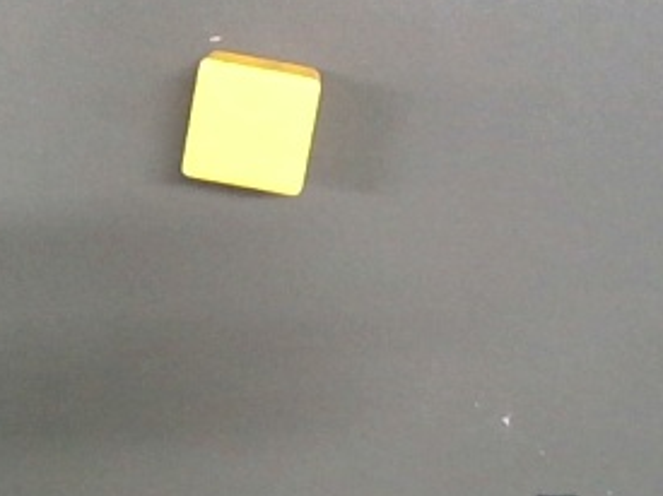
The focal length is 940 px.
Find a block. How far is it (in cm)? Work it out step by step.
Pixel: (256, 107)
Edges: (240, 187), (263, 59)
Apparent size = sqrt((263 - 240)^2 + (187 - 59)^2) = 130 px
Real size: about 5.3 cm
Distance from the camera = focal length * real size / apparent size = 940 * 5.3 / 130 = 38.3 cm
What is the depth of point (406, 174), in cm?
43.5
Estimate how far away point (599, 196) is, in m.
0.44
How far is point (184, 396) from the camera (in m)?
0.46
